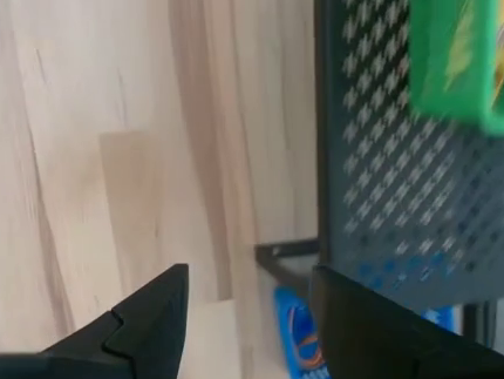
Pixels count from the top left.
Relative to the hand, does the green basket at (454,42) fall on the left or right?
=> right
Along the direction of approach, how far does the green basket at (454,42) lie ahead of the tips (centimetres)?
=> approx. 8 cm
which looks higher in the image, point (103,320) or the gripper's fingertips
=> the gripper's fingertips
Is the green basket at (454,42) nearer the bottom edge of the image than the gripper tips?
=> no
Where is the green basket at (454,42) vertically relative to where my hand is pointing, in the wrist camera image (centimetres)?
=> up by 7 cm
